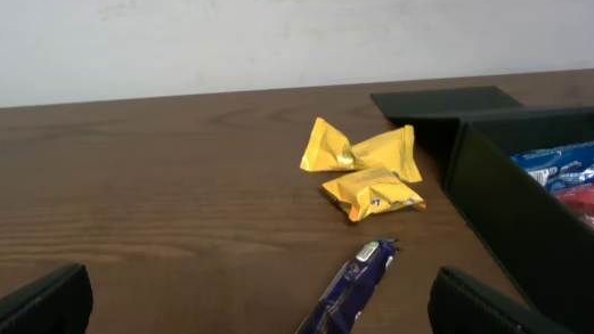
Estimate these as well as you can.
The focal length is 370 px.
For the jaws to reach the purple snack bar at <347, 298>, they need to travel 0.061 m right, 0.124 m down and 0.110 m forward.
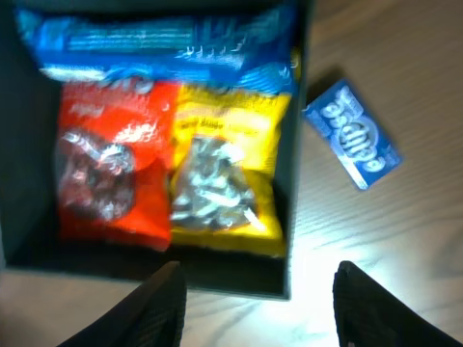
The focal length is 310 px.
For the jaws to reach the blue packet at <152, 43>, they need to travel 0.066 m left, 0.063 m up and 0.138 m forward.
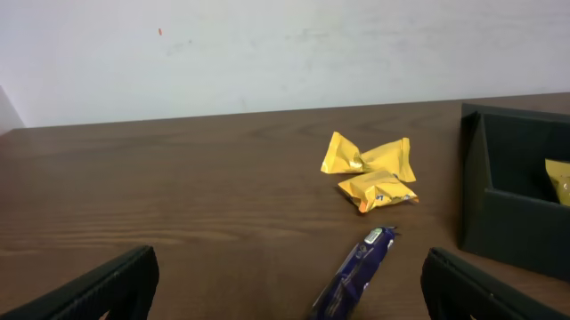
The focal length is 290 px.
For the jaws to reach the blue packet at <356, 271>, they need to travel 0.057 m right, 0.111 m down and 0.100 m forward.
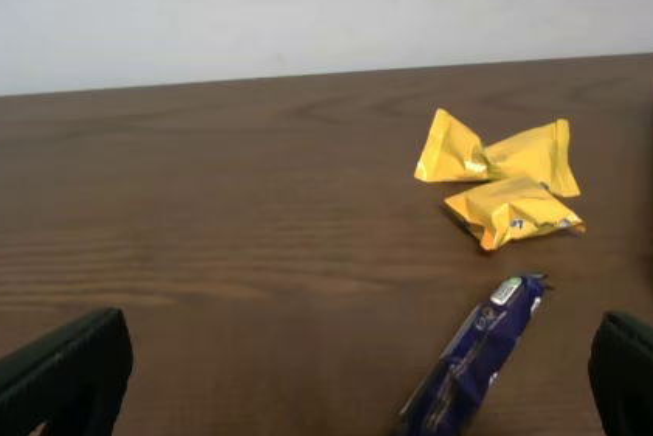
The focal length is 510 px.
For the jaws to reach the purple bar at <476, 360>, they need to travel 0.057 m right, 0.113 m down and 0.096 m forward.
